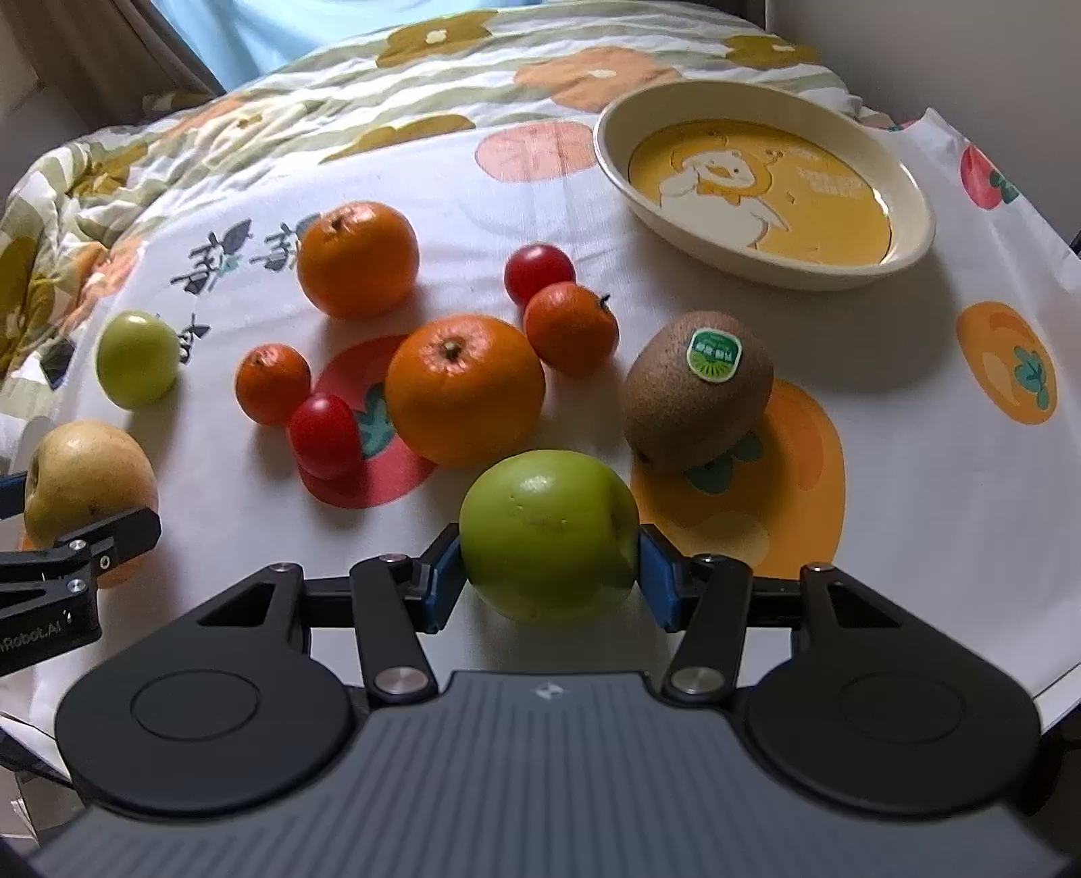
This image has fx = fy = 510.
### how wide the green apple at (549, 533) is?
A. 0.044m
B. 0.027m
A

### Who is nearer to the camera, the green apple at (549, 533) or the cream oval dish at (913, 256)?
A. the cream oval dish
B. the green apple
B

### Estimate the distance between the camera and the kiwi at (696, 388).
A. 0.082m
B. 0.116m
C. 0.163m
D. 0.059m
C

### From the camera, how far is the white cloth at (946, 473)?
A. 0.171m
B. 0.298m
A

